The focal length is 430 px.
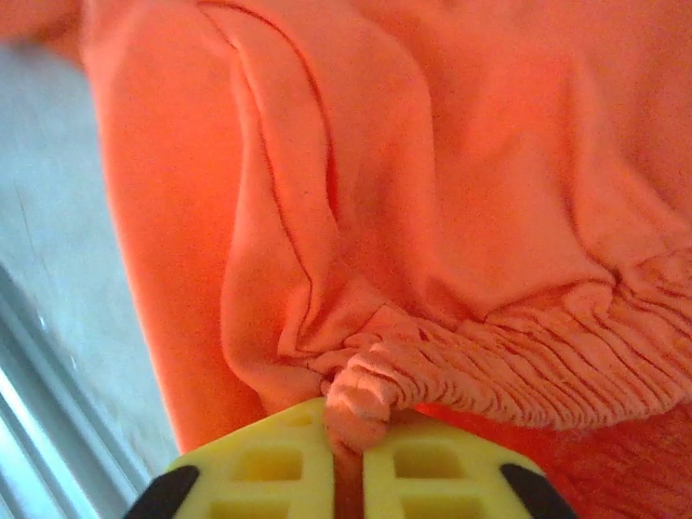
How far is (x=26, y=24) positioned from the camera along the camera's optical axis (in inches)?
11.47

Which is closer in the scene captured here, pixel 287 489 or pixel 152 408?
pixel 287 489

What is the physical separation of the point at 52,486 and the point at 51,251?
0.450 feet

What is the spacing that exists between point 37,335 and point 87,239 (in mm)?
67

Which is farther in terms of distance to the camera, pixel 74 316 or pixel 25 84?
pixel 25 84

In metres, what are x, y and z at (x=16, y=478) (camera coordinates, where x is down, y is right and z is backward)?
(0.126, -0.188, -0.244)

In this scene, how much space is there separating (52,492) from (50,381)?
0.200 ft

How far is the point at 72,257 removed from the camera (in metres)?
0.260

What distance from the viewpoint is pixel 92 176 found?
0.866ft

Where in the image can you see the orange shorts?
(433, 216)

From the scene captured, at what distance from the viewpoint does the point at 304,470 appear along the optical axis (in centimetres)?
6.3

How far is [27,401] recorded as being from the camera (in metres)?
0.251

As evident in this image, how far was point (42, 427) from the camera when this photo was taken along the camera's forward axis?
0.801 ft

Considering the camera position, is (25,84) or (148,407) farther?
(25,84)

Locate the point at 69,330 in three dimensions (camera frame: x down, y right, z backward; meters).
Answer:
(0.042, -0.163, -0.254)

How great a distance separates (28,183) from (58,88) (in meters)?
0.067

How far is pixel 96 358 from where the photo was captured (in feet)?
0.806

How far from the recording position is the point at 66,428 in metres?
0.242
